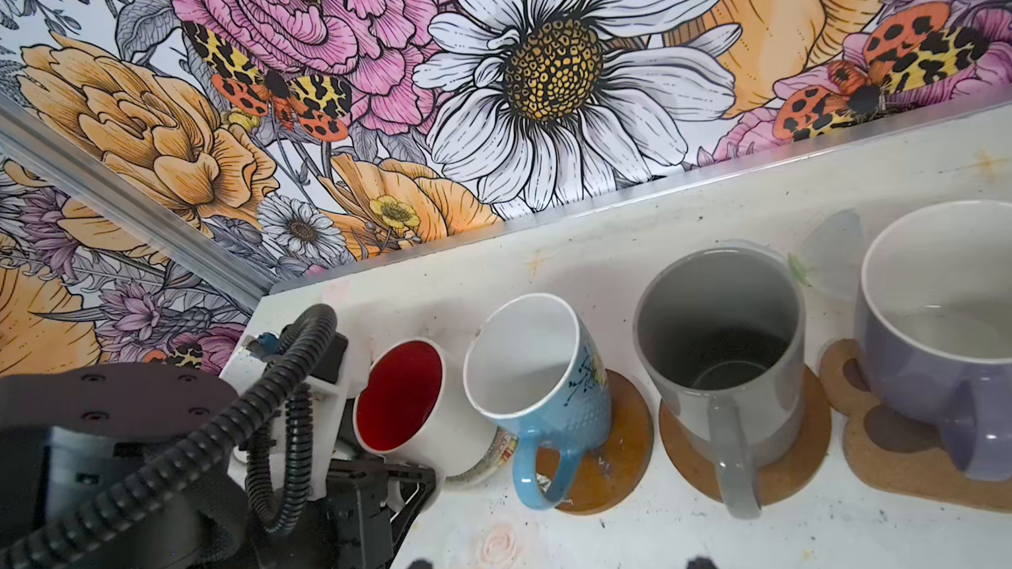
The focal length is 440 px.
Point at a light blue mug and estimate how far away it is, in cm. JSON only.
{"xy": [555, 410], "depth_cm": 25.9}
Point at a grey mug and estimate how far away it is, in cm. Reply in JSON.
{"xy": [718, 325], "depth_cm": 28.1}
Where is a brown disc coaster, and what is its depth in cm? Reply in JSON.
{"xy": [612, 467], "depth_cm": 32.4}
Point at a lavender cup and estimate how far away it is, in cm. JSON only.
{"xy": [982, 278], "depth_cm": 24.6}
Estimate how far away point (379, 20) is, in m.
0.40
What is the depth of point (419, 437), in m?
0.30
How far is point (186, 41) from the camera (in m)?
0.44
